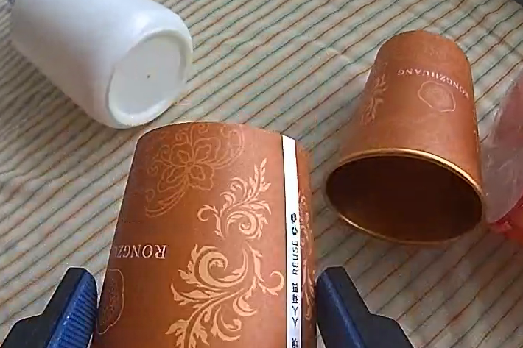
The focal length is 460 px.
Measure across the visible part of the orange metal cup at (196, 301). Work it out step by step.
Real span ≈ 5.0 cm
Edges: (100, 301), (313, 301)
Span in the image = 313 - 100 = 213 px
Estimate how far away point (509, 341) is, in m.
0.158
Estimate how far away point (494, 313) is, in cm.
16.5
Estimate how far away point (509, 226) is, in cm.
15.0
